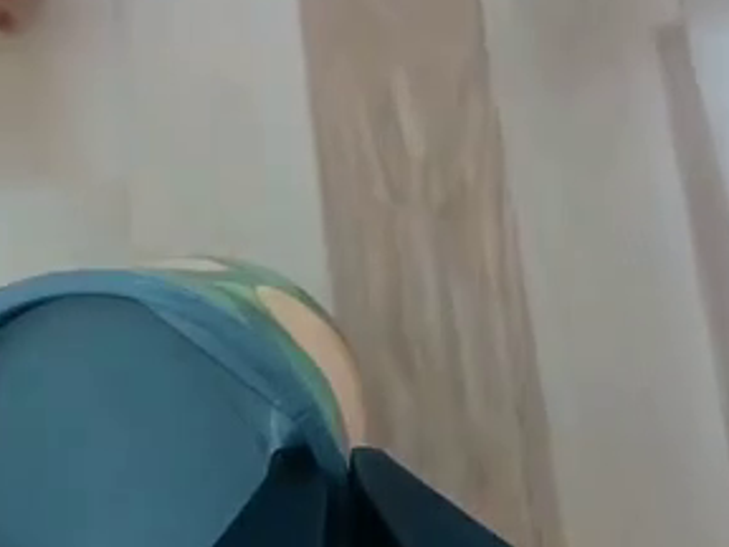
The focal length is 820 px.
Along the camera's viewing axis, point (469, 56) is 20.9 centimeters out.
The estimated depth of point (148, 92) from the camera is 19.1 centimeters.
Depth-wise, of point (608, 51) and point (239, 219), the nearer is point (239, 219).
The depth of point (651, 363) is 19.8 centimeters.
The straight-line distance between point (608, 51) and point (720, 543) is 12.0 centimeters.
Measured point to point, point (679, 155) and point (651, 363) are 5.2 centimeters apart.
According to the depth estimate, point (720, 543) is 19.0 centimeters from the camera.
